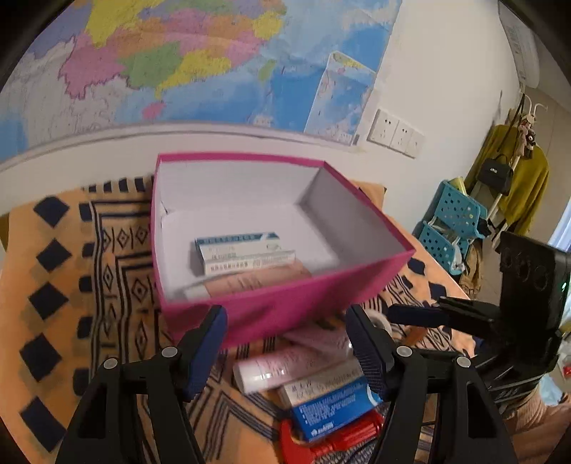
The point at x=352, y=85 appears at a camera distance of 13 in.
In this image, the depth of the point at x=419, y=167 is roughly 24 in.
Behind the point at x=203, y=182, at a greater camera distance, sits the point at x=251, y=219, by 2 in.
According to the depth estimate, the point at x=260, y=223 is 15 in from the camera.
